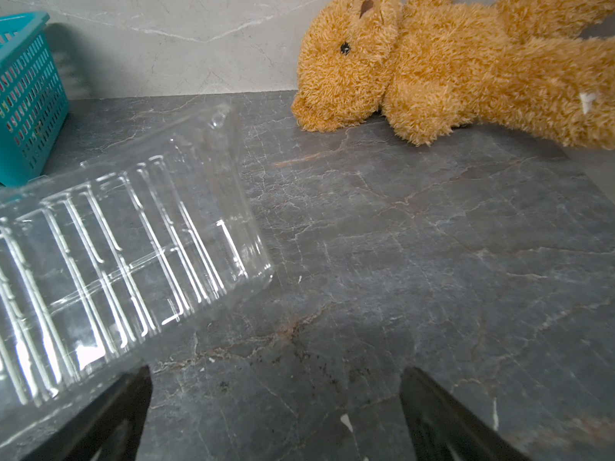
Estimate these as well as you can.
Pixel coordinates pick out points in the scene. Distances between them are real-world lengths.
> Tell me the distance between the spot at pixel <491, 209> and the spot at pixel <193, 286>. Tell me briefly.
Just about 25.9 centimetres.
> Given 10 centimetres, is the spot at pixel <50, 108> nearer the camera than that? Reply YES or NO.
NO.
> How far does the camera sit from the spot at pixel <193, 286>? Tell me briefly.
The spot at pixel <193, 286> sits about 19.0 centimetres away.
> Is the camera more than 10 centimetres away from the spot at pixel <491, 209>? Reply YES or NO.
YES.
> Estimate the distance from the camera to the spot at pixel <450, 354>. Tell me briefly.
Approximately 17.0 centimetres.
